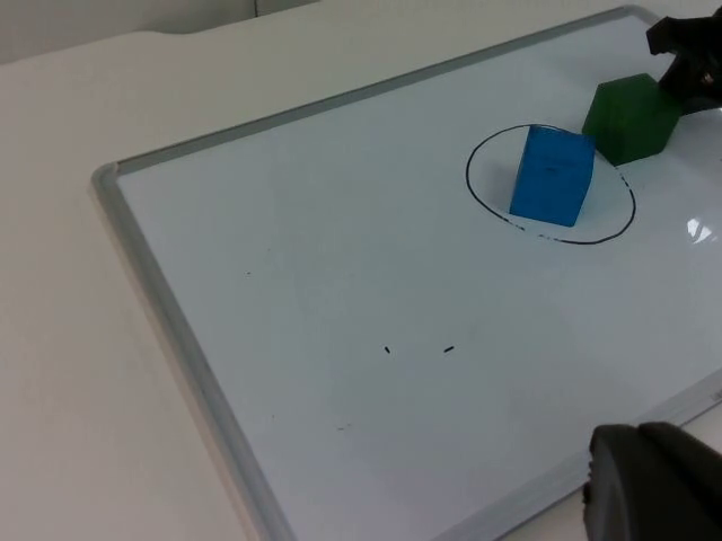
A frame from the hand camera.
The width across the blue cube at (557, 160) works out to 49 millimetres.
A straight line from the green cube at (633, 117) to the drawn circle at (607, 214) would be 78 millimetres long.
